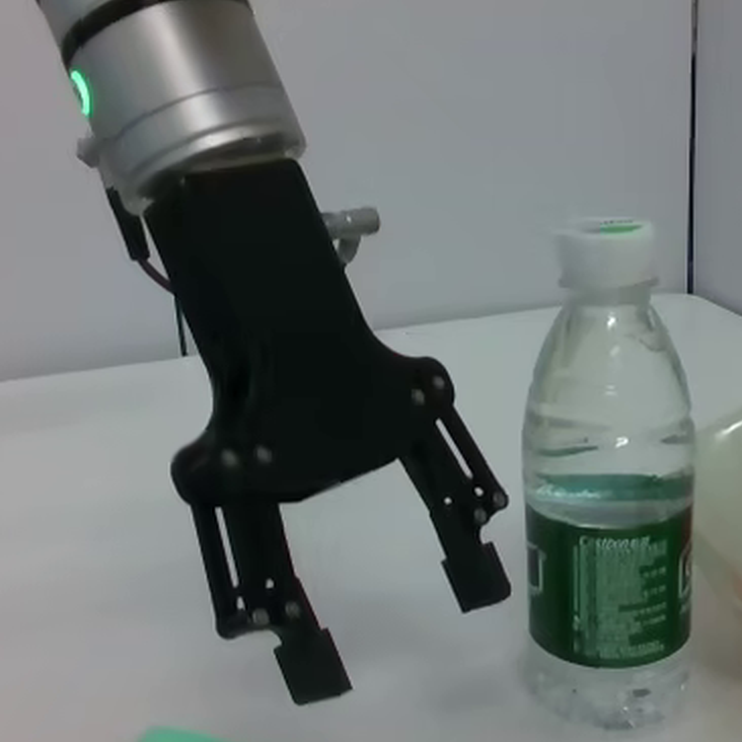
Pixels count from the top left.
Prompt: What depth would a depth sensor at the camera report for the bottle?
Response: around 40.5 centimeters

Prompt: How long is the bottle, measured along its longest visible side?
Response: around 17.7 centimeters

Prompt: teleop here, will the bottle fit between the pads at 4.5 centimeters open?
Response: no

